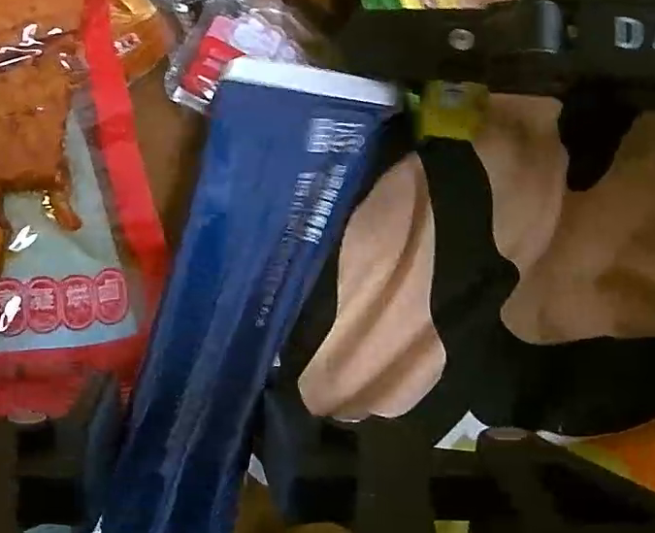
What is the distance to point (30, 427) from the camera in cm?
9.4

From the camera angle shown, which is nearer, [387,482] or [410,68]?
[387,482]

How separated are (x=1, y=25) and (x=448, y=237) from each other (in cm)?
14.3

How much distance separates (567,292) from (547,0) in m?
0.114

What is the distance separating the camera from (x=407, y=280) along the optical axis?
0.205 m

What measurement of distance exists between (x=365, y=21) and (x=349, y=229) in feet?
0.197

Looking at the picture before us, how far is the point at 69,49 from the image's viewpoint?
0.615 ft

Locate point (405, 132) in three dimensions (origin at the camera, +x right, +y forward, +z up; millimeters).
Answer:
(25, 226, 42)

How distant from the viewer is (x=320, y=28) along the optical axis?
0.699ft

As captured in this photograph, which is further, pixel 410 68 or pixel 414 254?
pixel 414 254

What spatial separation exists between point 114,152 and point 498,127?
0.124 m

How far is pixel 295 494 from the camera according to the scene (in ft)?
0.326

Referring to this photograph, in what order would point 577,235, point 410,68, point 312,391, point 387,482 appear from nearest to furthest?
point 387,482 → point 410,68 → point 312,391 → point 577,235

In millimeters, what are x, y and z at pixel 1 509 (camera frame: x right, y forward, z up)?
(-35, 71, -27)

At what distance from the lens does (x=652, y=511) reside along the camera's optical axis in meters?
0.080

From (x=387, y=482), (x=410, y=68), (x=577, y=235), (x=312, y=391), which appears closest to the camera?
(x=387, y=482)

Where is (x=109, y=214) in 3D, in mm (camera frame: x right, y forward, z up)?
(-57, 182, 13)

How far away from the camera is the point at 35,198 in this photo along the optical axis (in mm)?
177

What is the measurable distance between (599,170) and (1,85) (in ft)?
0.639

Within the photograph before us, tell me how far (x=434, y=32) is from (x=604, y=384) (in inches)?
4.66

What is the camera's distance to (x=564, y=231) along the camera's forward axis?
23.2 centimetres

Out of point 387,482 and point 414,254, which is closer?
point 387,482

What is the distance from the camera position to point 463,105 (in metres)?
0.196
